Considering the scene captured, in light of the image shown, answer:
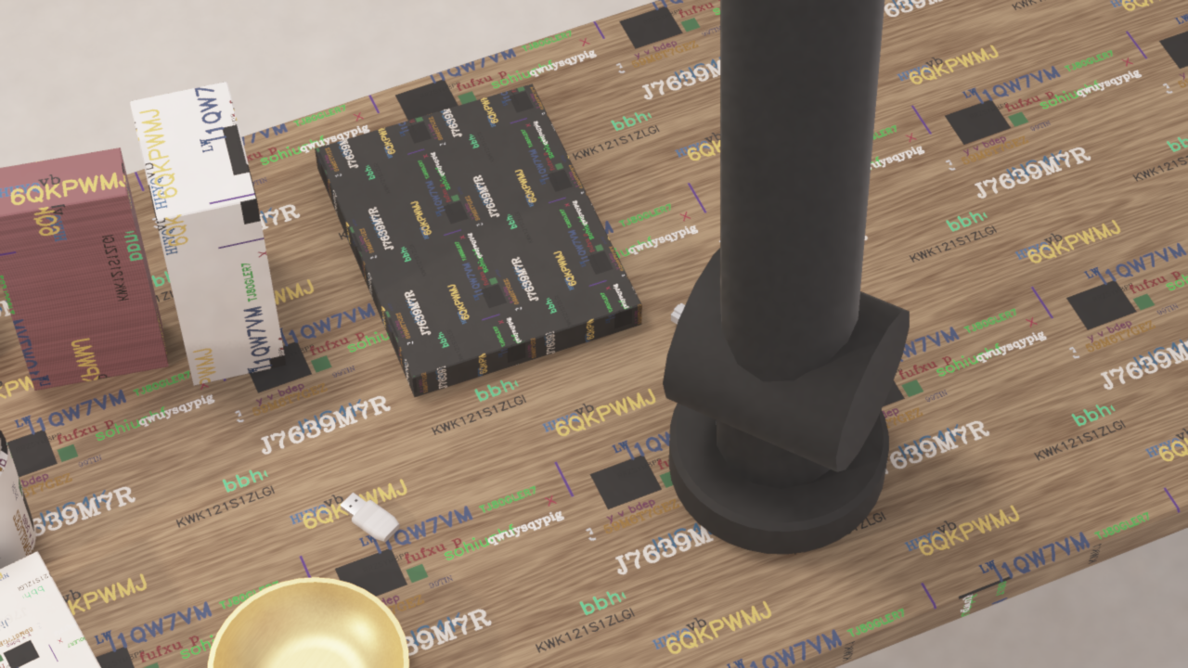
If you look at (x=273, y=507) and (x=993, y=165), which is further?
(x=993, y=165)

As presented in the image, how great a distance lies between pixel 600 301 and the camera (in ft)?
5.657

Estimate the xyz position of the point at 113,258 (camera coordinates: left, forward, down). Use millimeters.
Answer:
(293, 1622, -46)

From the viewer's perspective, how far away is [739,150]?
4.459ft

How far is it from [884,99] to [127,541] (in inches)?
23.90

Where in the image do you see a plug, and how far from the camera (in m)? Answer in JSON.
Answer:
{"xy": [370, 518], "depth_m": 1.649}

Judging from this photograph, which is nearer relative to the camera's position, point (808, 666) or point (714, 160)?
point (808, 666)

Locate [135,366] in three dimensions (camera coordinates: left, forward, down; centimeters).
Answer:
(29.6, 171.6, 2.1)

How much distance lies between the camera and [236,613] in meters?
1.586

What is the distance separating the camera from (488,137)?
180.4 cm

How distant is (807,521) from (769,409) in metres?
0.106

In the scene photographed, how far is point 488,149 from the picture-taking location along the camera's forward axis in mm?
1798

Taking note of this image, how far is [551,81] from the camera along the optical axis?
6.116 ft

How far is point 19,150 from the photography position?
2.777 metres

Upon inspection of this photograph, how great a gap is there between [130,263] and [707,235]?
39.3 centimetres

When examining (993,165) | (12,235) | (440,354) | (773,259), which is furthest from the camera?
(993,165)

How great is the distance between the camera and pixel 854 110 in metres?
1.325

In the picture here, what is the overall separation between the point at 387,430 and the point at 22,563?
0.806ft
